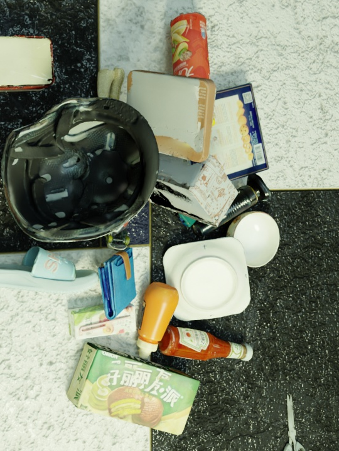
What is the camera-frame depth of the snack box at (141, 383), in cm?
110.2
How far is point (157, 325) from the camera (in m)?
1.08
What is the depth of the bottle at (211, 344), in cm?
116.1
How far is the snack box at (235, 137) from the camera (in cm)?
114.2
